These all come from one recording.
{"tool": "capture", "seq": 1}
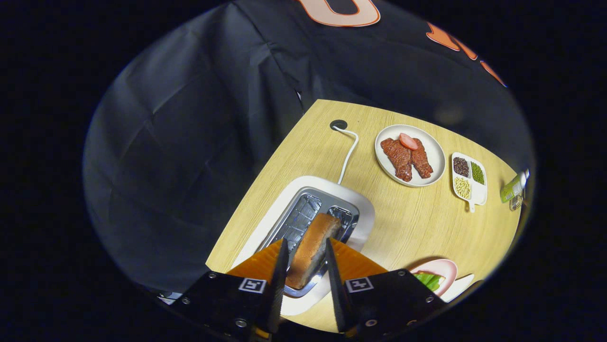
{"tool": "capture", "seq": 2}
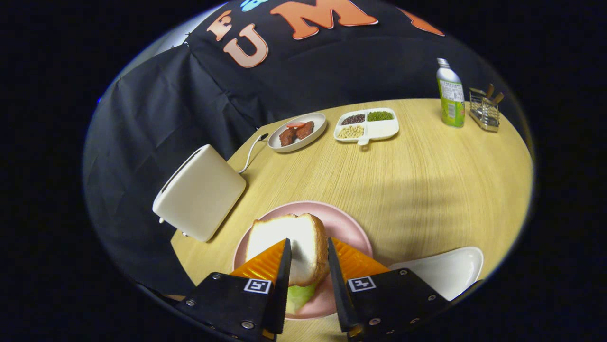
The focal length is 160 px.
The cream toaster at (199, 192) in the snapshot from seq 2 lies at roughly 26.8 centimeters from the camera.
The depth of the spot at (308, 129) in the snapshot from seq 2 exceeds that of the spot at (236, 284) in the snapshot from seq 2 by 39.4 centimeters.
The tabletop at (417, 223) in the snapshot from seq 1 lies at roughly 27.3 centimeters from the camera.
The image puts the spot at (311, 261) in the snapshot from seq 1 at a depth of 12.6 centimeters.
